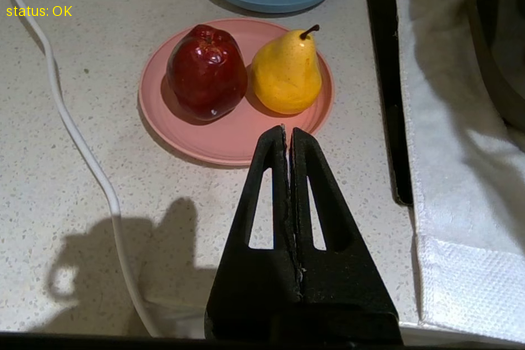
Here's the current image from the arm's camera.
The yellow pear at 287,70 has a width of 65 millimetres.
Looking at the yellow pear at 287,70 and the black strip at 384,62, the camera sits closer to the yellow pear.
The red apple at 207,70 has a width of 71 millimetres.
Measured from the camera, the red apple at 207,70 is 311 millimetres away.
